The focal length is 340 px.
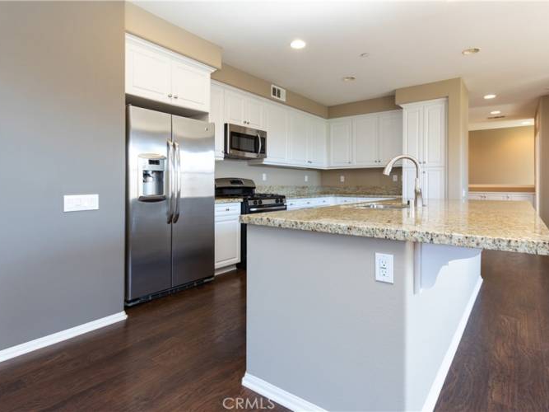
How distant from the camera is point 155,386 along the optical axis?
1745 millimetres

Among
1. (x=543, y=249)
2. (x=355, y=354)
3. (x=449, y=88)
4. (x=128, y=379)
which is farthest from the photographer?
(x=449, y=88)

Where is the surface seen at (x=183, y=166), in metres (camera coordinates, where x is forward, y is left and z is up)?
(3.14, 0.84, 0.37)

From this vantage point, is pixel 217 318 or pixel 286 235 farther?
pixel 217 318

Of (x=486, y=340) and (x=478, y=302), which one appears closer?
(x=486, y=340)

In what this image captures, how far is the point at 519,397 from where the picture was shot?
1569 mm

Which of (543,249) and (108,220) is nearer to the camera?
(543,249)

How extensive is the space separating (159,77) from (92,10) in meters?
0.73

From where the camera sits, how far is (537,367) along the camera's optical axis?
182cm

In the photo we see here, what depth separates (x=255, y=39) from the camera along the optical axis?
11.2ft

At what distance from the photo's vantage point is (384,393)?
1259 mm

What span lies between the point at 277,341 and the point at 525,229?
43.8 inches

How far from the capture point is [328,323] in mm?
1410

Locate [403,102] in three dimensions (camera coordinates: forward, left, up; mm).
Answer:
(4900, -1923, 1534)

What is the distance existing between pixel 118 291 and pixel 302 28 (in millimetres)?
2789

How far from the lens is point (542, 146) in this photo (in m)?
5.46

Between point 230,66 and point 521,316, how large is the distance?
3.93 metres

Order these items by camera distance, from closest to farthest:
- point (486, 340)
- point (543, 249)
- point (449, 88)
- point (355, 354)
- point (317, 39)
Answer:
1. point (543, 249)
2. point (355, 354)
3. point (486, 340)
4. point (317, 39)
5. point (449, 88)

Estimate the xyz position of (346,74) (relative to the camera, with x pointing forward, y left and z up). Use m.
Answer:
(4.43, -0.97, 1.75)

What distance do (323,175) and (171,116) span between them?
409 centimetres

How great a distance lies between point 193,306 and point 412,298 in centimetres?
206

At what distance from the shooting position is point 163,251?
3030mm

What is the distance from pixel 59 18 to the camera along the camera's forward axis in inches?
88.7
